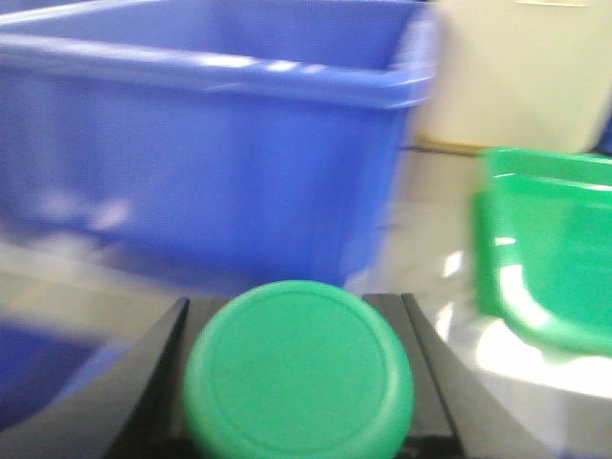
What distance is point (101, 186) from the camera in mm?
371

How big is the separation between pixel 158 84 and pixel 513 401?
0.987 ft

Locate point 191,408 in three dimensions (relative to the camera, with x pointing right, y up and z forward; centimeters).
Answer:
(-1.6, -3.2, 7.7)

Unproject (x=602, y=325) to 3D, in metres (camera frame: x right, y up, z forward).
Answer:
(0.217, -0.081, 0.332)

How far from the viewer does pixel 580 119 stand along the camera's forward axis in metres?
0.581

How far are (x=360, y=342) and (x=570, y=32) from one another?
0.579m

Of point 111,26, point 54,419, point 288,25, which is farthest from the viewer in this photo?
point 288,25

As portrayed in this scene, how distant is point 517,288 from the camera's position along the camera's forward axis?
0.345 m

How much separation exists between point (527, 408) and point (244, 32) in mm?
607

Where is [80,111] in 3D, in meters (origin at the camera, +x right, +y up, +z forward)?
(-0.152, 0.071, 0.341)

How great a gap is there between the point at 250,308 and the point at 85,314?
320 millimetres

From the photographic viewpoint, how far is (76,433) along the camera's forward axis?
68mm

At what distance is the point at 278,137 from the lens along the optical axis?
309 millimetres

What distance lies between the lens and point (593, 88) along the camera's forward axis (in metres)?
0.561

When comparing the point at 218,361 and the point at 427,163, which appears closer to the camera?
the point at 218,361

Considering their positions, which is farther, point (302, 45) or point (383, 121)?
point (302, 45)

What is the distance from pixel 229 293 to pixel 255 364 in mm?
268

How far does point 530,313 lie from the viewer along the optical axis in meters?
0.320

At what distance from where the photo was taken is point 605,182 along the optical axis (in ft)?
1.721

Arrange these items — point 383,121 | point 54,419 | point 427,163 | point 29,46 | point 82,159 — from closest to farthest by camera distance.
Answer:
1. point 54,419
2. point 383,121
3. point 29,46
4. point 82,159
5. point 427,163

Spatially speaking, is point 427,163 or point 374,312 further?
point 427,163

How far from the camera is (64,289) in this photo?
36.2 centimetres
